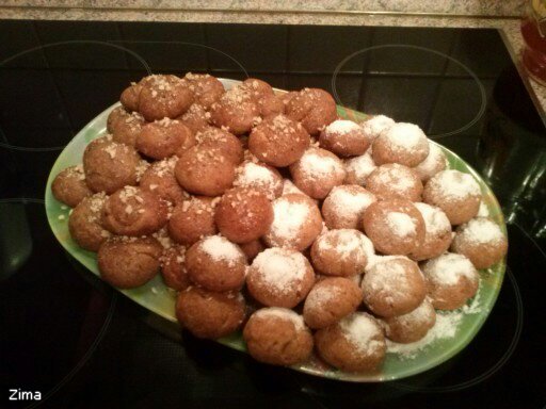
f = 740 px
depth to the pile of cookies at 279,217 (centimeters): 48
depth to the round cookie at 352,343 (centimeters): 45
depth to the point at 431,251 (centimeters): 49
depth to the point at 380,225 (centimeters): 47
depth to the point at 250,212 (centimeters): 47
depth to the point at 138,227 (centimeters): 48
